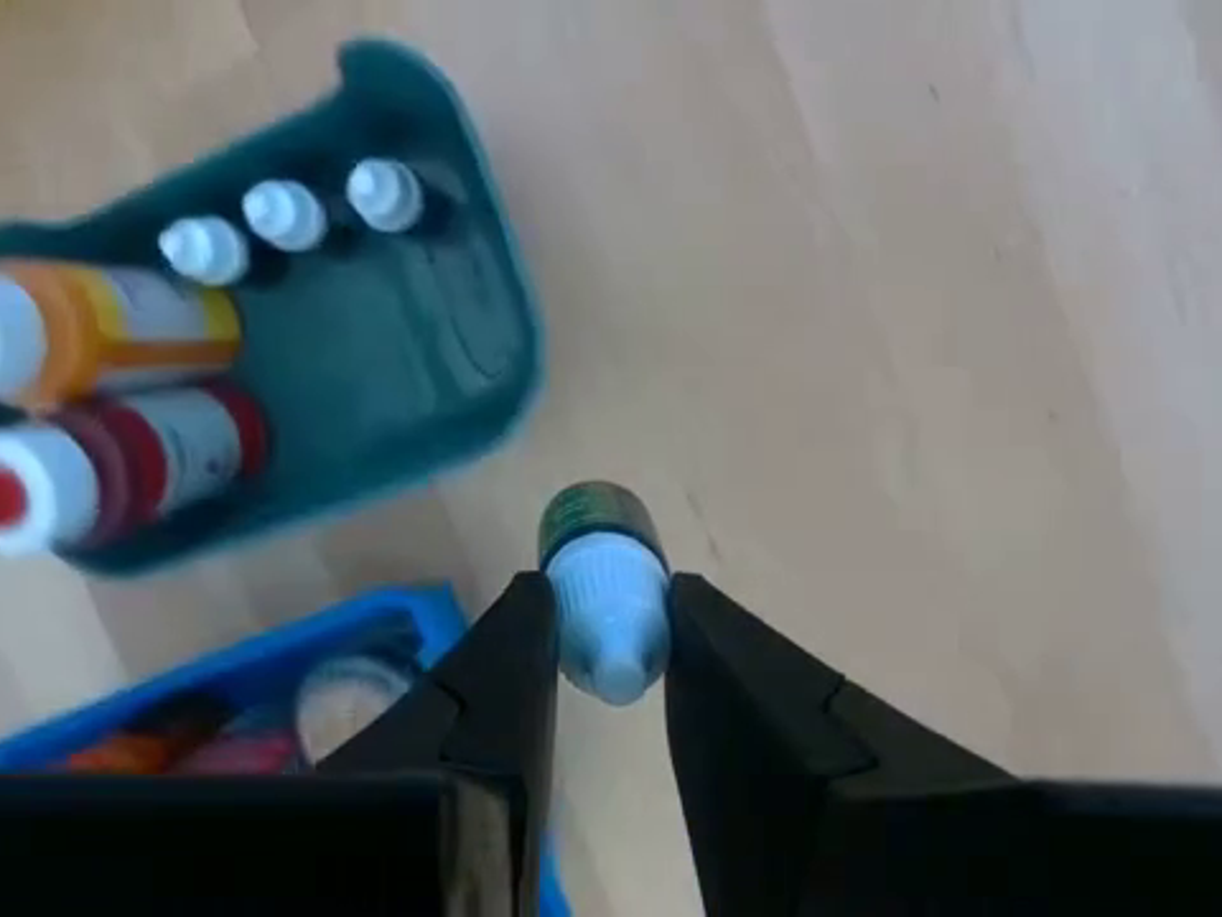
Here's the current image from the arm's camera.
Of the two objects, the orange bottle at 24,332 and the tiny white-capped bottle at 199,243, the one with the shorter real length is the tiny white-capped bottle.
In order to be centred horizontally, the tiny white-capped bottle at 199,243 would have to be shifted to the right.
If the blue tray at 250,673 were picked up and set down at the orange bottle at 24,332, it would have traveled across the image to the left.
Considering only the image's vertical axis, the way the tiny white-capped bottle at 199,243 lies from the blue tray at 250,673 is up.
